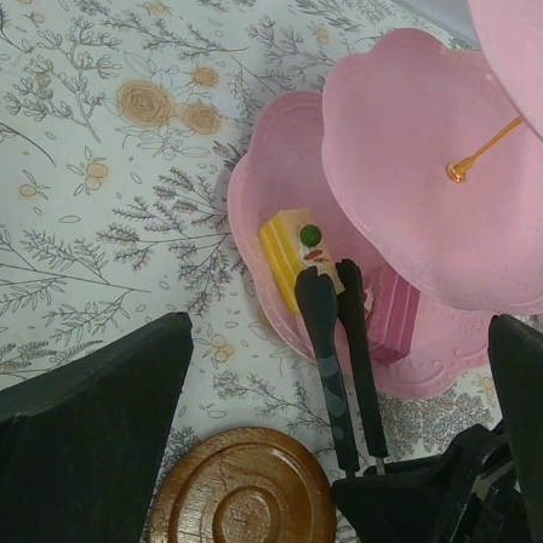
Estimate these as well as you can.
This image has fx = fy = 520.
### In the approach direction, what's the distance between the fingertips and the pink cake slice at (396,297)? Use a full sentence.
Only counting the approach direction, the pink cake slice at (396,297) is forward of the fingertip plane by 13.7 cm.

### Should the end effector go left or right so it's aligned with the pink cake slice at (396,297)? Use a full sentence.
With respect to the fingers, the pink cake slice at (396,297) is located on the right.

